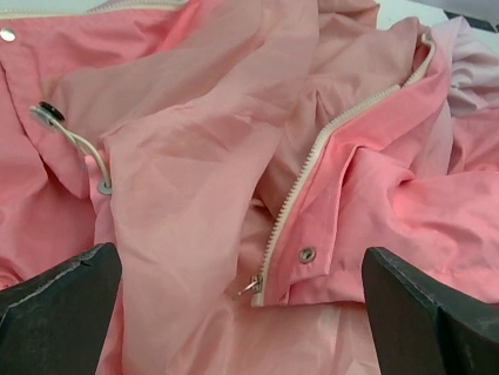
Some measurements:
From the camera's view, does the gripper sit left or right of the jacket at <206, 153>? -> right
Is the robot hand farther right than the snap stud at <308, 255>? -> nope
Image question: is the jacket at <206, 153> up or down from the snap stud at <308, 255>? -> up
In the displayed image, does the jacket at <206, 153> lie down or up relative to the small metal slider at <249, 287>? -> up
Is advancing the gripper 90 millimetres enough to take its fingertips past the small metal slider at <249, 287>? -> yep
